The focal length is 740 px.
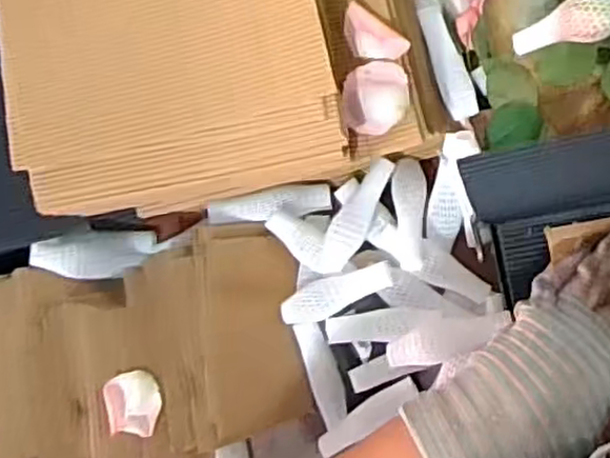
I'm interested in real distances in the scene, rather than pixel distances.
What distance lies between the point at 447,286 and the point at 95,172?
10.10 inches

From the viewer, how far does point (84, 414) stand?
1.884 ft

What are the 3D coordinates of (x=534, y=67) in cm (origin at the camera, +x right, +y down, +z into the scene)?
(16.7, -11.8, 51.6)

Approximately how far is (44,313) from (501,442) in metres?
0.383

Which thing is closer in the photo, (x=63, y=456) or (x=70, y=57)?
(x=70, y=57)

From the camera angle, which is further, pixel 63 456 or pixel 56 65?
pixel 63 456

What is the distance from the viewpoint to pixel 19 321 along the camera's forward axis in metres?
0.604

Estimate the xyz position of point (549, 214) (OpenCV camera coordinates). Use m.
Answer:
(0.138, -0.008, 0.402)

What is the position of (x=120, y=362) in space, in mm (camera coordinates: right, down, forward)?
(-129, 95, 571)

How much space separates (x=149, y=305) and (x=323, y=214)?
5.60 inches

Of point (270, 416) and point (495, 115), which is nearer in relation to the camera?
point (495, 115)

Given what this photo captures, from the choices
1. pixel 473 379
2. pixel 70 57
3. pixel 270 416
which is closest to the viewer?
pixel 473 379

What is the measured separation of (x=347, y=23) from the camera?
19.44 inches

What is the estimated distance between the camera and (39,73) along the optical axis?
51.4cm

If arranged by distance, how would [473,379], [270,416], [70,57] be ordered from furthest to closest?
1. [270,416]
2. [70,57]
3. [473,379]

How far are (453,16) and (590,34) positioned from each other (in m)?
0.119

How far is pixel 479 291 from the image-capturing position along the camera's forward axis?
536mm

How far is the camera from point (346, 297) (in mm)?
554

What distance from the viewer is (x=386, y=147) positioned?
0.495m

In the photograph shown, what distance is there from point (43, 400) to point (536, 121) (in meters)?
0.417

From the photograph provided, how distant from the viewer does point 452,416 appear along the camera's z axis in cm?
35.0

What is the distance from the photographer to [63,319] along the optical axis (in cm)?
58.8

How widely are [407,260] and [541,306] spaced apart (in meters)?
0.160
